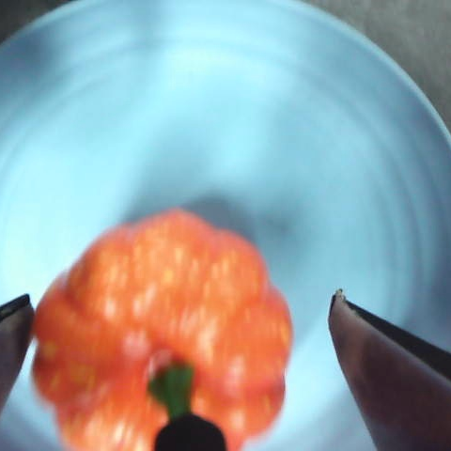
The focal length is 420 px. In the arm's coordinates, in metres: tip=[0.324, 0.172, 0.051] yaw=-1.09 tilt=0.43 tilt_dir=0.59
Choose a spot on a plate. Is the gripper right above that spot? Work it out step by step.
Plate: at (254, 115)
Going straight down, the gripper lands at: (182, 306)
Error right in the picture ≈ 0.026 m
Error up in the picture ≈ 0.071 m
Picture right, in the arm's axes = (cos(yaw), sin(yaw)) = (cos(-1.09), sin(-1.09)) = (0.462, -0.887)
Picture up, in the arm's axes = (-sin(yaw), cos(yaw)) = (0.887, 0.462)
Move = error right × picture right + error up × picture up = 0.026 × (0.462, -0.887) + 0.071 × (0.887, 0.462) = (0.075, 0.010) m
New position = tip + move = (0.324, 0.172) + (0.075, 0.010) = (0.399, 0.182) m
Length of the move = √(0.075² + 0.010²) = 0.076 m
Lined up (within 0.02 m)? 0.076 ≥ 0.02, so no
